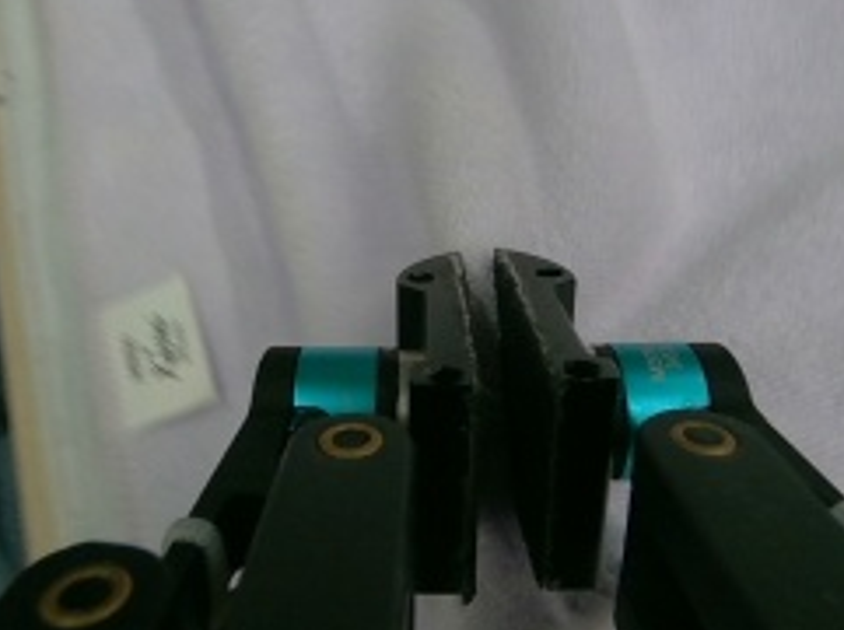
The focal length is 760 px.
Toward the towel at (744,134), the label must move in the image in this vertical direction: up.
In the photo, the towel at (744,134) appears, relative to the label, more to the right.
